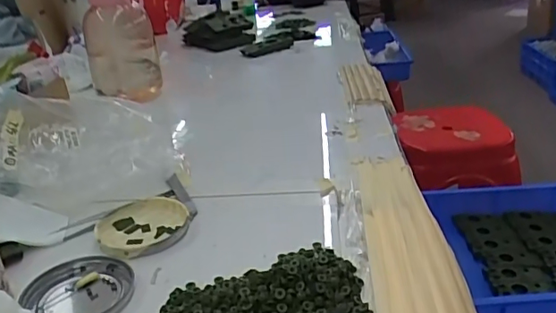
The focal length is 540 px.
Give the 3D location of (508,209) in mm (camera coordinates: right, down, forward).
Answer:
(494, 114, 1150)

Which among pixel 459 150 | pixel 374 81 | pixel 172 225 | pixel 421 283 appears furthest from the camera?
pixel 459 150

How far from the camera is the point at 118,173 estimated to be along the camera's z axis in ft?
1.807

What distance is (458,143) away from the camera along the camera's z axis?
4.449 ft

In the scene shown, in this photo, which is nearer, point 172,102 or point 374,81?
point 374,81

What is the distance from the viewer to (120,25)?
0.825m

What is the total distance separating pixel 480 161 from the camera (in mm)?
1343

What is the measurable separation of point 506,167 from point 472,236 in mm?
379

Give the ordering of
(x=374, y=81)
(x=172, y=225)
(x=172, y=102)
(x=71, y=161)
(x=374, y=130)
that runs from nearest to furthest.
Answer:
(x=172, y=225)
(x=71, y=161)
(x=374, y=130)
(x=374, y=81)
(x=172, y=102)

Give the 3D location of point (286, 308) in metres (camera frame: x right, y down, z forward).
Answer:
(0.006, 0.100, 0.352)

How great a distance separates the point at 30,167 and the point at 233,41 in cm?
70.2

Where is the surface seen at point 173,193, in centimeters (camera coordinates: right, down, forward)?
(-10.4, 3.7, 53.5)

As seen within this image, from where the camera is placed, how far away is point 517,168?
1.341m

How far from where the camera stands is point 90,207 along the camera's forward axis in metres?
0.527

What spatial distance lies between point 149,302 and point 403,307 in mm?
179

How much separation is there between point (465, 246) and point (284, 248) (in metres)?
0.635

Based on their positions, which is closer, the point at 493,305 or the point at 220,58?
the point at 493,305

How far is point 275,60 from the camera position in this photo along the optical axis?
1.011 meters

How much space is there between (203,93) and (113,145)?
0.486 m

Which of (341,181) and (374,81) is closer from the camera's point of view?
(341,181)

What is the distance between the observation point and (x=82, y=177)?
0.530 m

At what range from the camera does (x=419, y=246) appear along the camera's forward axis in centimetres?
41.6
